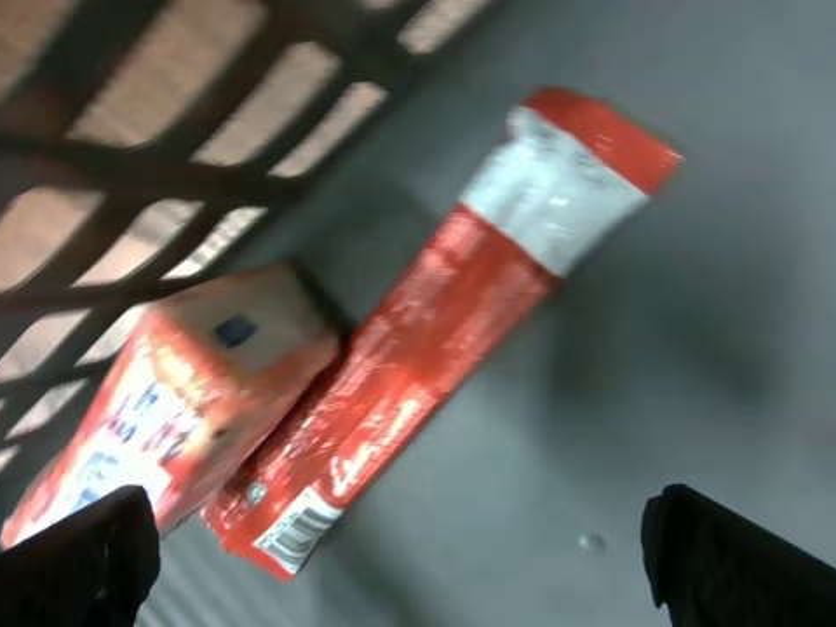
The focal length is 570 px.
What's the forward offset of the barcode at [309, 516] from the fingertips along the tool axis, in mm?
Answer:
44
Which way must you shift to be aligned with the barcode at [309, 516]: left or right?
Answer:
left
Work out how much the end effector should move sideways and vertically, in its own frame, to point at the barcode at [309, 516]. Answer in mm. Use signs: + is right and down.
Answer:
[-26, 45]
